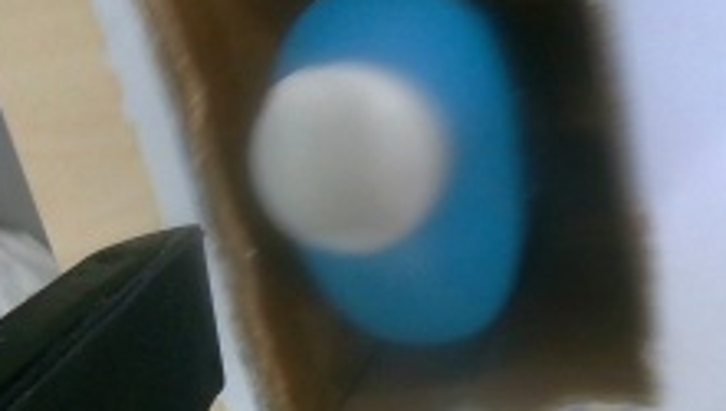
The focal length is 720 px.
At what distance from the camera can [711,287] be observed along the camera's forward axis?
292 mm

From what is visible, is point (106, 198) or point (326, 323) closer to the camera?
point (326, 323)

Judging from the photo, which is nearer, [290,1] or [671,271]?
[290,1]

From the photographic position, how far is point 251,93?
193 mm

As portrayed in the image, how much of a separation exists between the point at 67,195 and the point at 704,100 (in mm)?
323

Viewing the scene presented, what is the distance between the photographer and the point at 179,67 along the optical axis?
0.168m

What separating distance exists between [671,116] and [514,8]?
81 mm

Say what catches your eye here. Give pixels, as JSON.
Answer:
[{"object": "white cap", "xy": [346, 159]}, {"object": "blue bottle", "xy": [412, 162]}]

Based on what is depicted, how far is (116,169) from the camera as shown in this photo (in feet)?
1.285

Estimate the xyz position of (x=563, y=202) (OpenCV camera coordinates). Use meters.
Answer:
(0.088, -0.002, 0.305)

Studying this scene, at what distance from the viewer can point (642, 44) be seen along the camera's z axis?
28.2 centimetres

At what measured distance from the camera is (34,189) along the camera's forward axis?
1.360 ft

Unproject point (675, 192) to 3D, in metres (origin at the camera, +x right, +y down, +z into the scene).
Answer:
(0.134, -0.006, 0.289)

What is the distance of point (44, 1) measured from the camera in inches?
14.97

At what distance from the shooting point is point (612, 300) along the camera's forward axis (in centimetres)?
30.8

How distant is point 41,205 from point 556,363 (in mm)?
285

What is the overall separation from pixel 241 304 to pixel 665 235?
19.8cm
